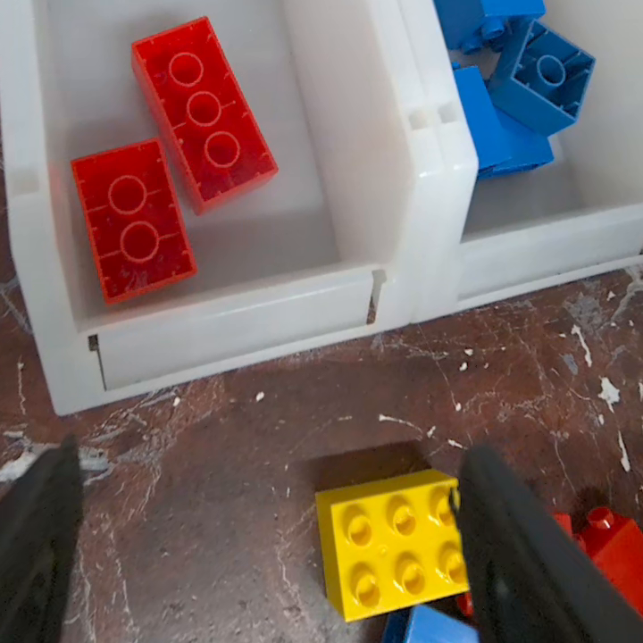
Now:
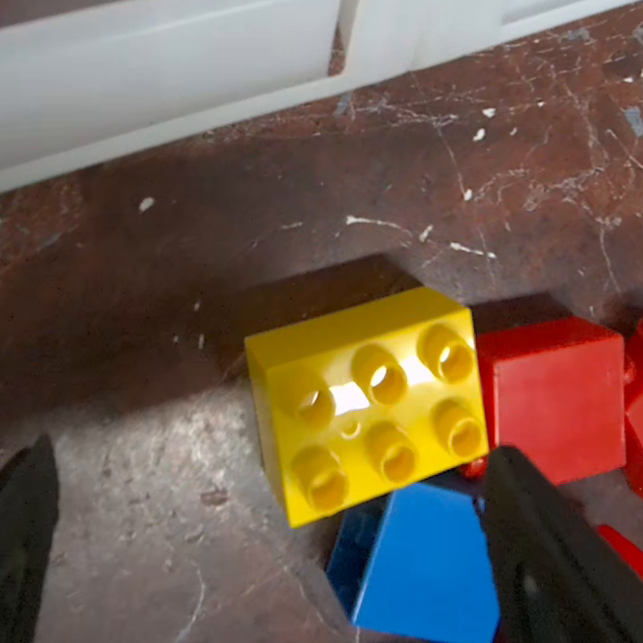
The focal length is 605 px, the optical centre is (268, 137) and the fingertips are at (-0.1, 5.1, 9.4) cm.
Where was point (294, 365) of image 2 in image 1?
[348, 504]
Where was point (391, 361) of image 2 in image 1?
[410, 507]
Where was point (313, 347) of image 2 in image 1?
[360, 495]
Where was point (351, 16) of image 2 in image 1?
[377, 295]
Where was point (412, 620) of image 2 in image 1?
out of view
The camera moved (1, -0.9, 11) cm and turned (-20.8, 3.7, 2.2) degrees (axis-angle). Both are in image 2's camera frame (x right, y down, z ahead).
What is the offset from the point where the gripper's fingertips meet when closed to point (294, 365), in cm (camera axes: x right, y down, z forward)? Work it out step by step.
Same point in image 1: (348, 504)
Lens distortion: small, but non-square pixels can throw off triangulation
Depth by eye ≈ 12.4 cm
Right of the camera ≈ 0.5 cm
Down from the camera ≈ 4.4 cm
Offset = (right, down, depth) - fingertips = (0.5, 4.4, 12.4) - (-0.1, 5.1, 9.4) = (0.6, -0.7, 3.0) cm
Is that point where the fingertips would close? no
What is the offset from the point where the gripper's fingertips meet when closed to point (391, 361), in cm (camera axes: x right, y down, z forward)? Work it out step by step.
Same point in image 1: (410, 507)
Lens distortion: small, but non-square pixels can throw off triangulation
Depth by eye ≈ 12.5 cm
Right of the camera ≈ 2.5 cm
Down from the camera ≈ 4.3 cm
Offset = (right, down, depth) - fingertips = (2.5, 4.3, 12.5) - (-0.1, 5.1, 9.4) = (2.6, -0.8, 3.1) cm
Is that point where the fingertips would close? no
